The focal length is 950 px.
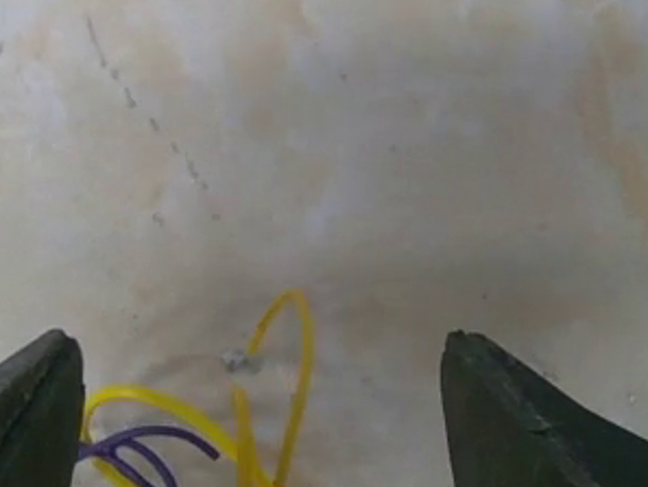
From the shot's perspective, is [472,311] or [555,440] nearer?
[555,440]

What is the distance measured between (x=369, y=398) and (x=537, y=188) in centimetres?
5.7

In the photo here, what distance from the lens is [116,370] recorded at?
0.203 meters

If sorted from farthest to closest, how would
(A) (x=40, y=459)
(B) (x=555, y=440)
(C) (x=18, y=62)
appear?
(C) (x=18, y=62) → (A) (x=40, y=459) → (B) (x=555, y=440)

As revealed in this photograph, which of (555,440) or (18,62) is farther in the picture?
(18,62)

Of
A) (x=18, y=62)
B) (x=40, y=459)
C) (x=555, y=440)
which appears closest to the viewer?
(x=555, y=440)

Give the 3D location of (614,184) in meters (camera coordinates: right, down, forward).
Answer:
(0.061, -0.013, 0.202)

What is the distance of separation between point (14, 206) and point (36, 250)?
0.034 feet

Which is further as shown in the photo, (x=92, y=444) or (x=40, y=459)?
(x=92, y=444)

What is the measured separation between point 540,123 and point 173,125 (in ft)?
0.253

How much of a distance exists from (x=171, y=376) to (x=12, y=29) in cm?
8.0

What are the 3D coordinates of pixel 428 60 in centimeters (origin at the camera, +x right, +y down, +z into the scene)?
(2.2, -3.8, 19.7)

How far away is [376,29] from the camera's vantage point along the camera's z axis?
0.196 meters

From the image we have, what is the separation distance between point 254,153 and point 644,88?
83 mm

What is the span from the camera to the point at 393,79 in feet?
0.647

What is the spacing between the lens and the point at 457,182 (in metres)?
0.201

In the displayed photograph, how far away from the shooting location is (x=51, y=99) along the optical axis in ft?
0.639

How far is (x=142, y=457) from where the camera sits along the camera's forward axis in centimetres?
20.5

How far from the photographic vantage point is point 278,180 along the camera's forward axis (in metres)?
0.199

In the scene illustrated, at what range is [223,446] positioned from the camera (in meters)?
0.206

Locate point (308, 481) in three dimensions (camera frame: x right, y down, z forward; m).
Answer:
(-0.004, 0.052, 0.208)

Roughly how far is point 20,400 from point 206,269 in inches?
3.44

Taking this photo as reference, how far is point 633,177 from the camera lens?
202 millimetres
